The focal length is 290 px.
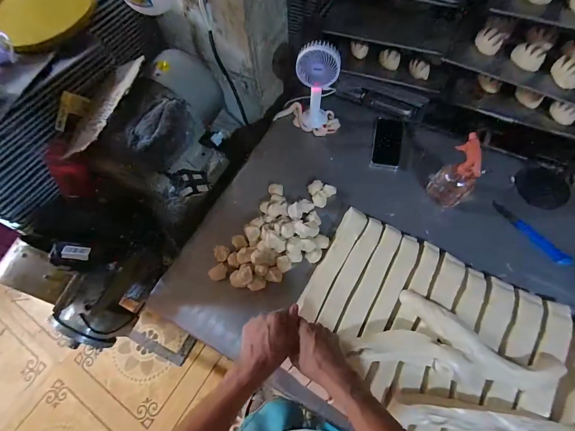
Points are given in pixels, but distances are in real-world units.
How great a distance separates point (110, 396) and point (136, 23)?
4.831ft

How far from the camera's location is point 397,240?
678 mm

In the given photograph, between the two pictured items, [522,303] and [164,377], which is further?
[164,377]

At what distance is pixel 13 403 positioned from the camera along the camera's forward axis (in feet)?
4.186

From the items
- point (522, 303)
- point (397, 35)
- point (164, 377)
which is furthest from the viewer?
point (164, 377)

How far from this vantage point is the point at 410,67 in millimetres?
807

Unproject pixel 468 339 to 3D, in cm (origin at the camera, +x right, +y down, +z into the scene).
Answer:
(34.6, 23.8, 55.0)

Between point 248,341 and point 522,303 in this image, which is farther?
point 522,303

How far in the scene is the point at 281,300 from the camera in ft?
2.196

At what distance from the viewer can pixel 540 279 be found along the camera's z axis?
626 millimetres

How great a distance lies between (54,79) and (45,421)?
1.420m

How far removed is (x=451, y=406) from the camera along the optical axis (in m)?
0.532

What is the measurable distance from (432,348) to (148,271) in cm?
70.8

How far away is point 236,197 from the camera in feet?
2.587

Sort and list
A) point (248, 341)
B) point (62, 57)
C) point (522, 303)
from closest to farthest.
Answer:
point (248, 341) < point (522, 303) < point (62, 57)

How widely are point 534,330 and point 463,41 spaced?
2.197 feet

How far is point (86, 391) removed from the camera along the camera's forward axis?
127.8 cm

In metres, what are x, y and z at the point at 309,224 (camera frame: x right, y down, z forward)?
(0.054, 0.022, 0.716)

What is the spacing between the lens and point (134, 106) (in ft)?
2.227

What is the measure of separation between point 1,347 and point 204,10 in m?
1.778

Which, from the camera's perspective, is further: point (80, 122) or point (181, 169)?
point (181, 169)

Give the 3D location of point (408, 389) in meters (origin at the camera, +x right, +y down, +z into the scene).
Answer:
(0.235, 0.338, 0.557)

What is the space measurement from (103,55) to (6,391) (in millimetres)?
1573
